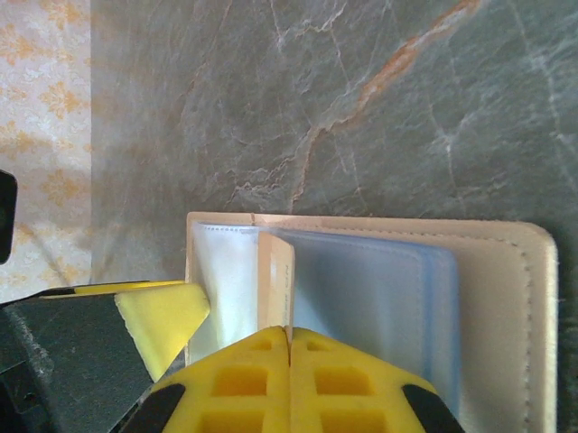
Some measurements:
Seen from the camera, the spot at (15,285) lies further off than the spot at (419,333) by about 46.3 centimetres.
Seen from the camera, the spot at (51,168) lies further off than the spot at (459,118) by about 48.7 centimetres.
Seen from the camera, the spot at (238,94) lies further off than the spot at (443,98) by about 7.6 centimetres.
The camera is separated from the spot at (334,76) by 10.6 centimetres.
